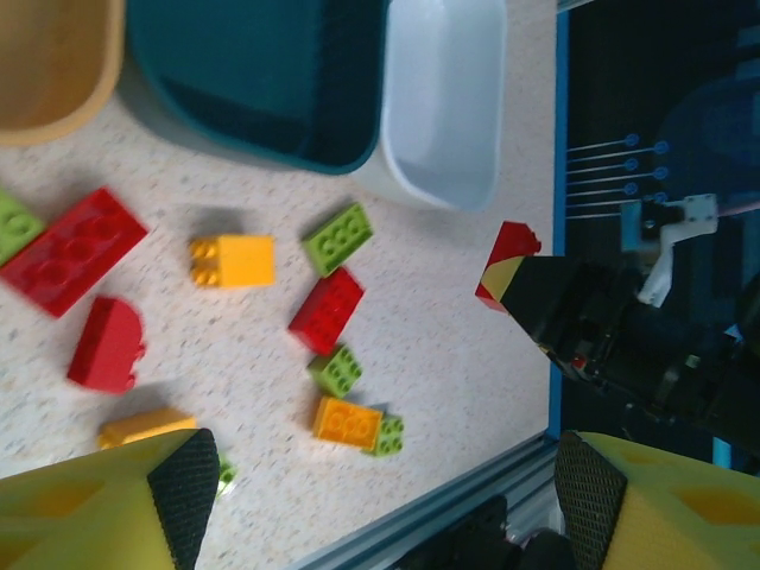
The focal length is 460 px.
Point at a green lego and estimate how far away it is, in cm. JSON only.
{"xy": [388, 444], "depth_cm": 39.5}
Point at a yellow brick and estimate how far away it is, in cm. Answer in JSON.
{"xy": [226, 260], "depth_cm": 27.2}
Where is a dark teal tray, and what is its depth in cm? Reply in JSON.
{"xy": [276, 80], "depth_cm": 32.8}
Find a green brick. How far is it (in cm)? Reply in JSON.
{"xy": [341, 236], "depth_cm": 37.1}
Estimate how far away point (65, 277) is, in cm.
22.1
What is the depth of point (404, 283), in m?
0.442
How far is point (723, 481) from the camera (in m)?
0.068
